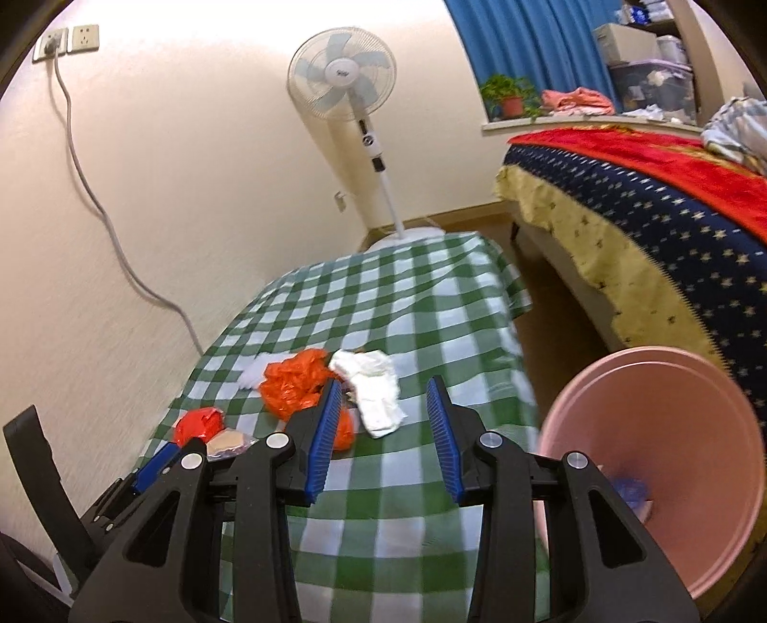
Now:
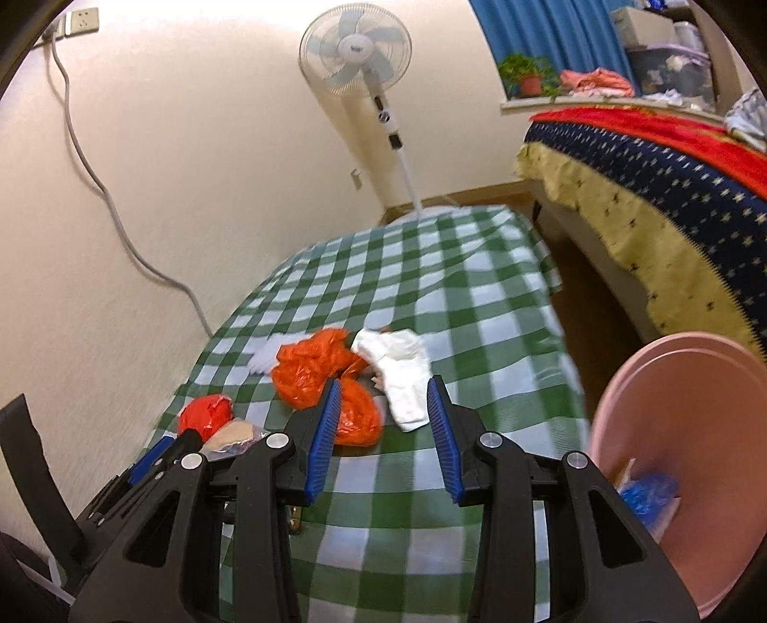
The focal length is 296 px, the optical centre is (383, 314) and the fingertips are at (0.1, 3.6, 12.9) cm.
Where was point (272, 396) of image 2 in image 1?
[259, 409]
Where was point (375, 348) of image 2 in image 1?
[349, 366]
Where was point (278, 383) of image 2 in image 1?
[266, 396]
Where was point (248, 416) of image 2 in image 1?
[238, 426]
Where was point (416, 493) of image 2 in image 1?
[384, 490]
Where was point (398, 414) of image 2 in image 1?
[368, 423]
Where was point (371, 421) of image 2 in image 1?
[344, 429]
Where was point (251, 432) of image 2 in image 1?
[242, 440]
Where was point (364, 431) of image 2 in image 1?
[338, 436]
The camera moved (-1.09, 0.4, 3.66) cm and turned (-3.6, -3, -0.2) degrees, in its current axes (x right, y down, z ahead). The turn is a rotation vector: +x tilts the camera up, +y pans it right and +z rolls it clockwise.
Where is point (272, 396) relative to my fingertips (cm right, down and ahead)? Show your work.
In image 1: (259, 409)
Lens distortion: too large to triangulate
Depth by eye ≈ 27.9 cm
Right of the camera ≈ -11.4 cm
Down from the camera ≈ 8.4 cm
From the fingertips = (right, down, depth) - fingertips = (-11.4, 8.4, 27.9) - (0.1, 3.6, 12.9) = (-11.5, 4.8, 15.0) cm
Between the fingers? no
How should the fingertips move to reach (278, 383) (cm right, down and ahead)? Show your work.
In image 1: (266, 396)
Lens distortion: small
Without the rotation = (266, 396) rotated by (3.6, 3, 0.2) degrees = (285, 375)
Shift in y = 375 - 383 = -8 px, too small to triangulate
Depth by eye ≈ 22.4 cm
Right of the camera ≈ -8.4 cm
Down from the camera ≈ 5.5 cm
From the fingertips = (right, down, depth) - fingertips = (-8.4, 5.5, 22.4) - (0.1, 3.6, 12.9) = (-8.5, 1.9, 9.5) cm
Between the fingers? no
